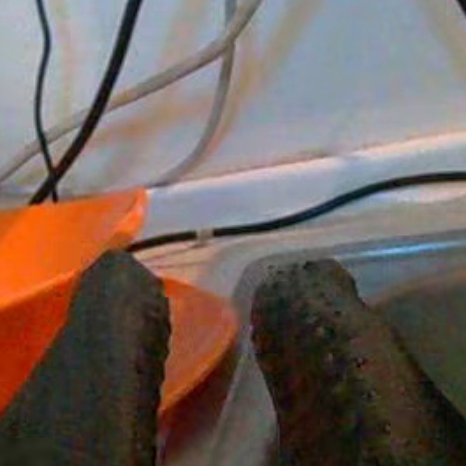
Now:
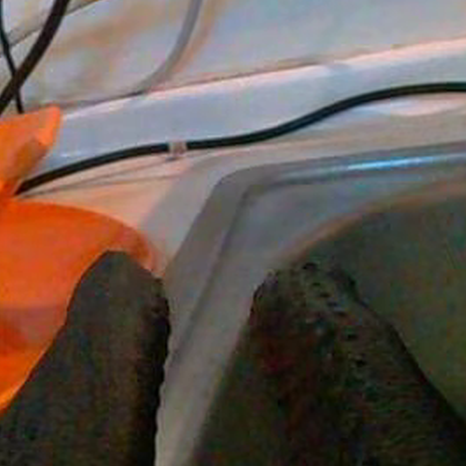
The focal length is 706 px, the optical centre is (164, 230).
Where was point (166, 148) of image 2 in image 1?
[193, 235]
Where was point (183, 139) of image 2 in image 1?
[210, 227]
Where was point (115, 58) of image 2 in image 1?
[143, 153]
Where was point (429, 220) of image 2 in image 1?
[447, 303]
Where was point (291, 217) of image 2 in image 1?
hidden
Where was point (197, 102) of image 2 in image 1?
[221, 193]
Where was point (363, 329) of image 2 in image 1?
on the gripper
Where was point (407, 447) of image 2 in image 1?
on the gripper
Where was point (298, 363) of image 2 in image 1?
on the gripper
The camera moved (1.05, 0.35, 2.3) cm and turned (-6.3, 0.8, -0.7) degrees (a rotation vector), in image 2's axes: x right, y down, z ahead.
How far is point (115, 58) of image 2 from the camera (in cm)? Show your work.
Match in image 1: (143, 153)
Lens distortion: small
Without the rotation = (143, 153) rotated by (6.3, -0.8, 0.7) degrees = (134, 73)
Disparity in x = 134 - 115 = 19 px
Pixels from centre = 134 - 164 = -30 px
Depth = (focal length × move right - pixels from centre × move ahead) / disparity = (706 × 1.05 - (-30) × 2.3) / 19 = (741.3 - (-69)) / 19 = 810.3 / 19 = 42.6 cm
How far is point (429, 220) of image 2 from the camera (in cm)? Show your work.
Match in image 1: (447, 303)
Lens distortion: small
Without the rotation = (447, 303) rotated by (6.3, -0.8, 0.7) degrees = (434, 228)
Disparity in y = 228 - 220 = 8 px, too small to triangulate
Depth by eye ≈ 29.6 cm
